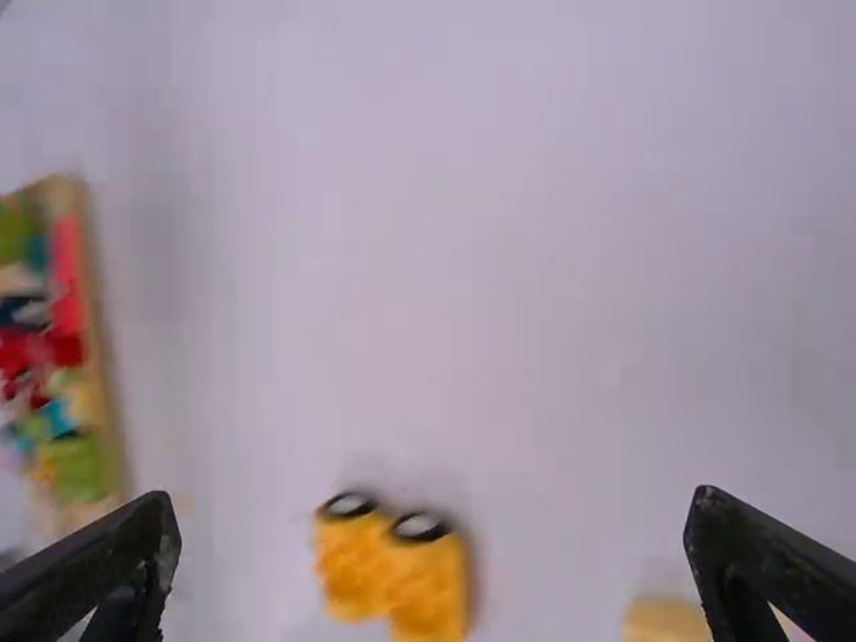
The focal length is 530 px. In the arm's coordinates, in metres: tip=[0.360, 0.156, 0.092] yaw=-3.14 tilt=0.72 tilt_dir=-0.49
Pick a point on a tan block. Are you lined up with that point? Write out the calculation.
Tan block: pixel (665, 619)
Where the gripper would land if it went straight down: (646, 381)
Gap right in the picture ≈ 0.013 m
Gap up in the picture ≈ -0.087 m
Picture right, in the arm's axes = (cos(yaw), sin(yaw)) = (cos(-3.14), sin(-3.14)) = (-1.000, -0.002)
Picture up, in the arm's axes = (-sin(yaw), cos(yaw)) = (0.002, -1.000)
Move = gap right × picture right + gap up × picture up = 0.013 × (-1.000, -0.002) + (-0.087) × (0.002, -1.000) = (-0.013, 0.087) m
Goal = tip + move = (0.360, 0.156) + (-0.013, 0.087) = (0.347, 0.243) m
Distance to move = √((-0.013)² + 0.087²) = 0.088 m
Lined up (within 0.02 m)? 0.088 ≥ 0.02, so no
